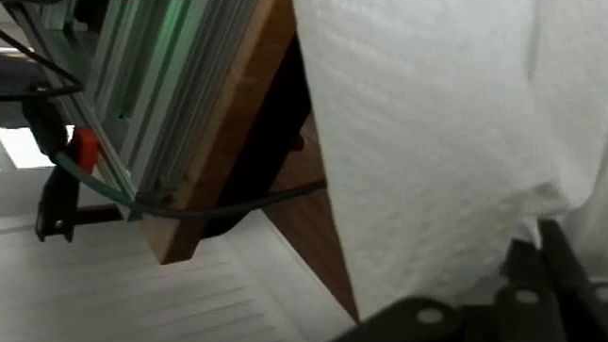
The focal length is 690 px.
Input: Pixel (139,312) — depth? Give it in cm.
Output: 151.4 cm
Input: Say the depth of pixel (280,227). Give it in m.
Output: 1.846 m
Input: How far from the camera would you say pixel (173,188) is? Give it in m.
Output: 0.570 m
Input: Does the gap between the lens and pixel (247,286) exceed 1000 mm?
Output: Yes
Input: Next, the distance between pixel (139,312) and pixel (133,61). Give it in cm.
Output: 102.4 cm
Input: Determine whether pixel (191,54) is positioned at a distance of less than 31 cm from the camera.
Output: No
